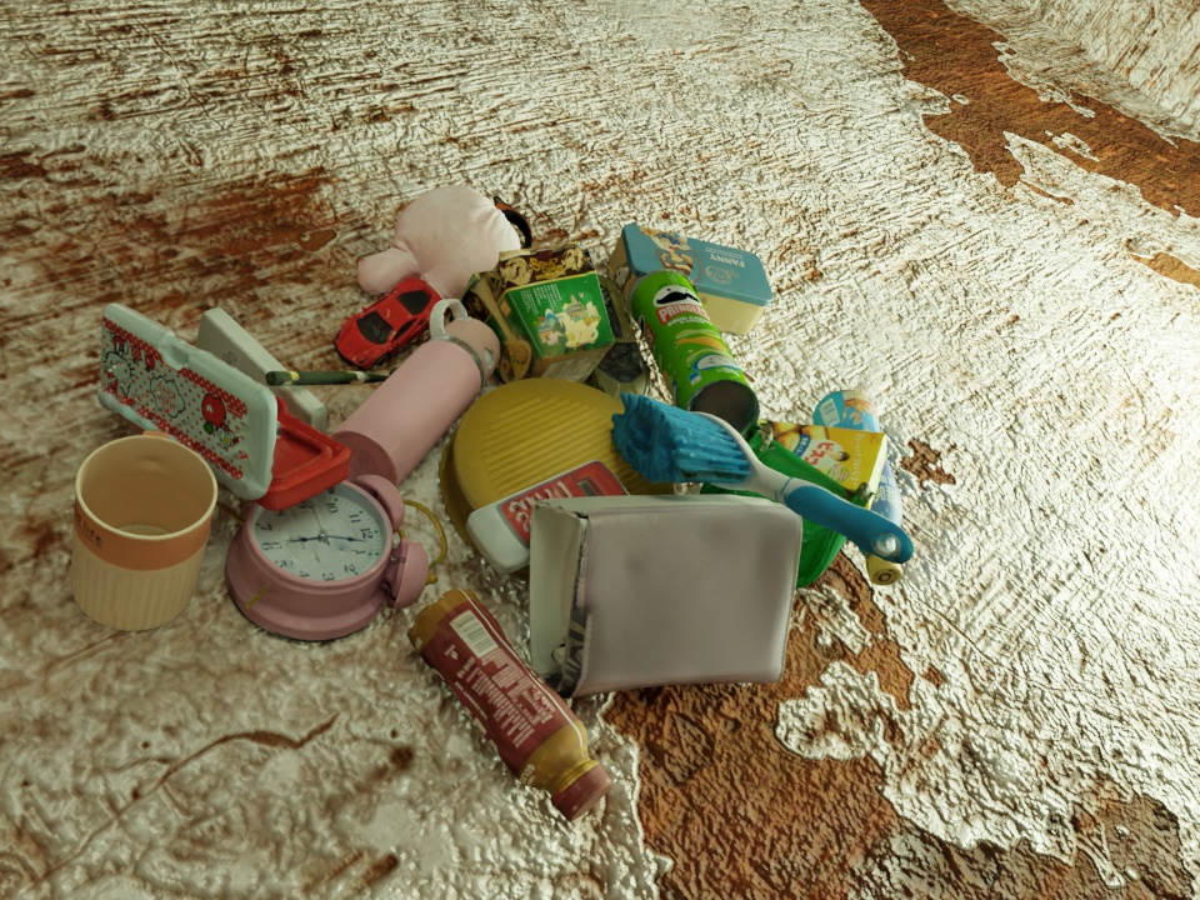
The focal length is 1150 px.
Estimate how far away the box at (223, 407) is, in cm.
81.1
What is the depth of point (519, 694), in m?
0.77
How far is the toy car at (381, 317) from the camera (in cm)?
101.6
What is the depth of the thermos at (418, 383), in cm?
95.0
